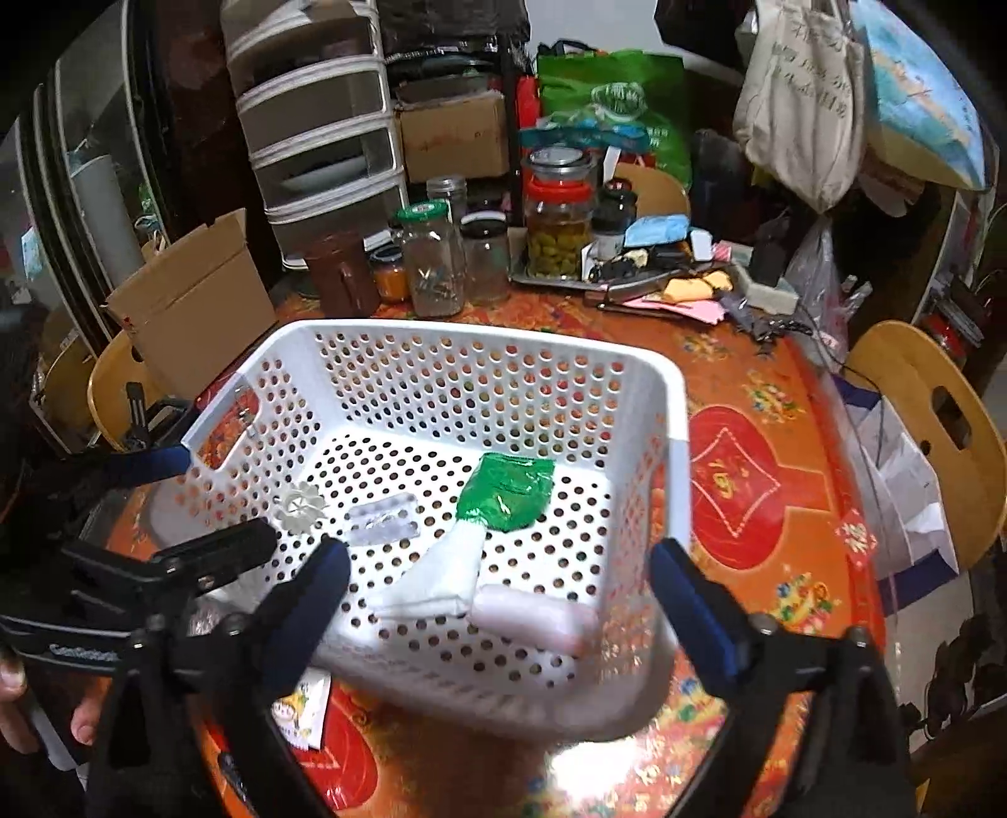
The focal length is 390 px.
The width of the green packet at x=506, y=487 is 7cm.
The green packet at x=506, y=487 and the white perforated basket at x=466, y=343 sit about 11cm from each other.
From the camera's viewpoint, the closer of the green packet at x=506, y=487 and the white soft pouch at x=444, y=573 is the white soft pouch.
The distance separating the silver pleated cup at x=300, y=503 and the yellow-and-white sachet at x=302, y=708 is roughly 17cm.
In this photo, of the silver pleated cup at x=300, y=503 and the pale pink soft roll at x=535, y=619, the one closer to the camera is the pale pink soft roll.
